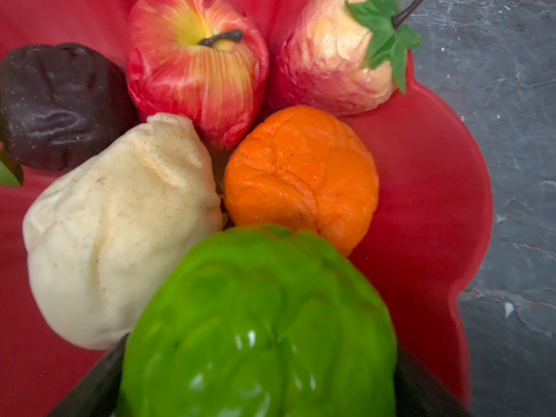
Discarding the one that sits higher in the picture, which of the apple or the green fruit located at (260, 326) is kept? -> The green fruit.
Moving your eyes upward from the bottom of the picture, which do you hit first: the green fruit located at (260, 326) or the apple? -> The green fruit.
